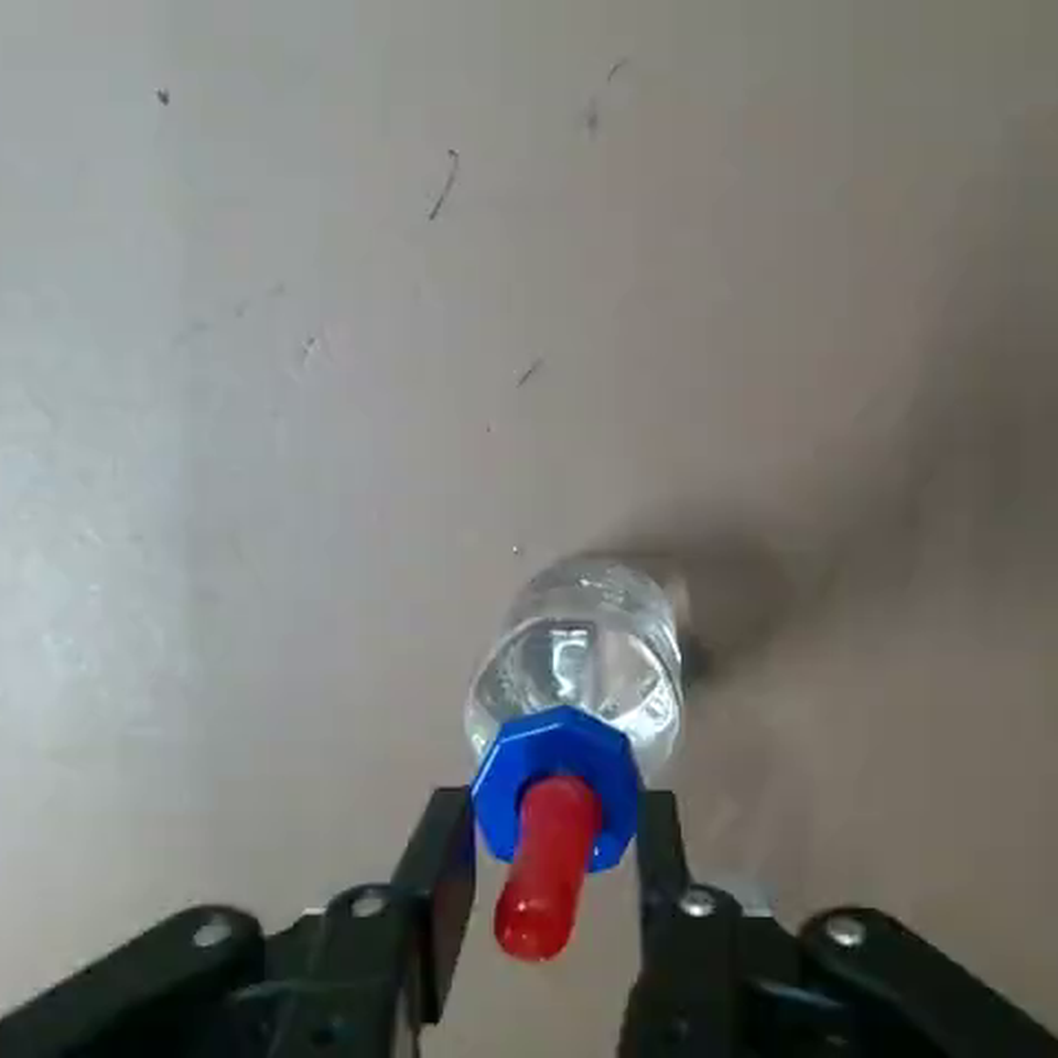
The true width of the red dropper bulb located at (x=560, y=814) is 0.012m.
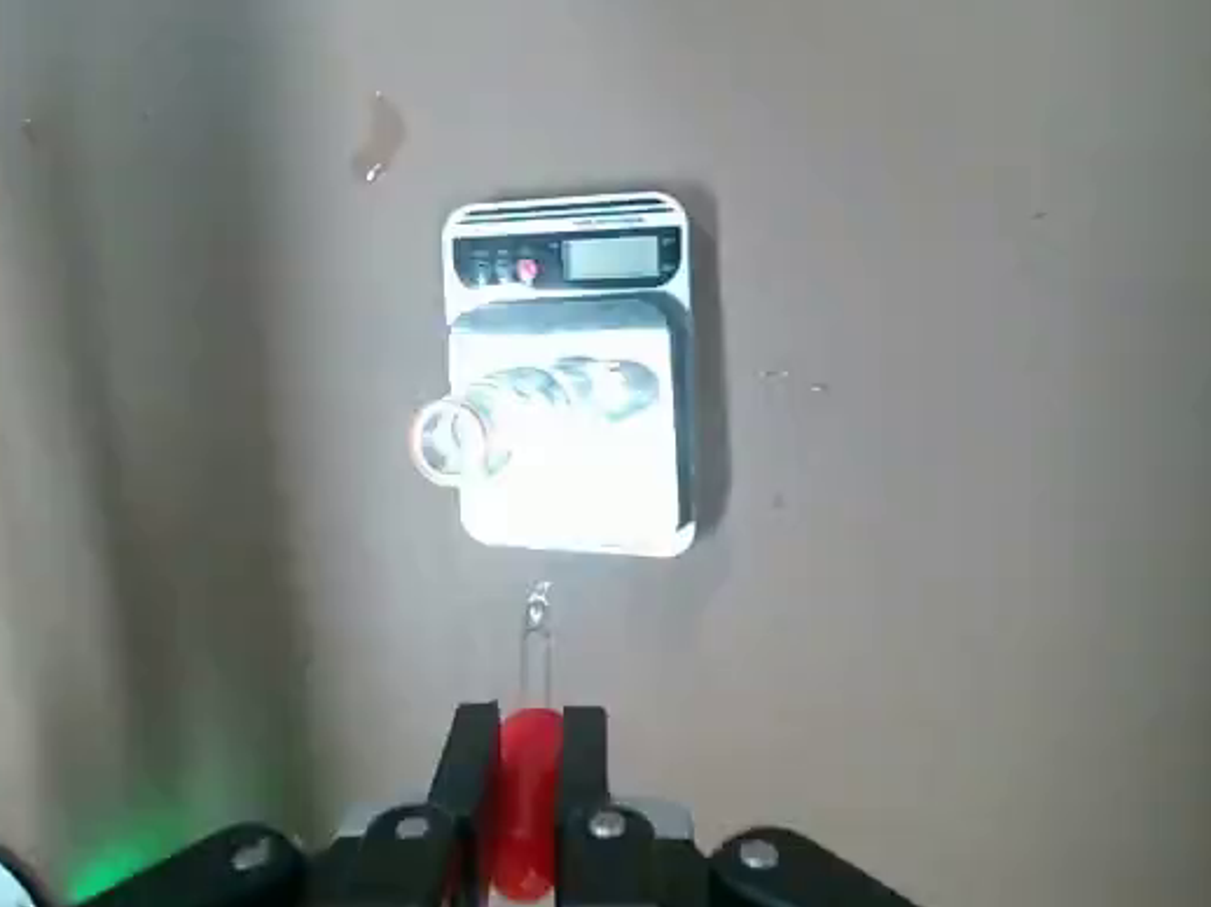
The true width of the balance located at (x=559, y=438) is 0.143m.
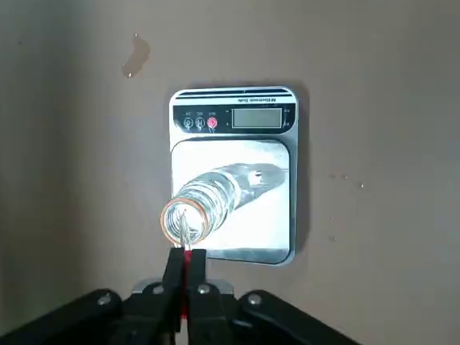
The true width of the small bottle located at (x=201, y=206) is 0.048m.
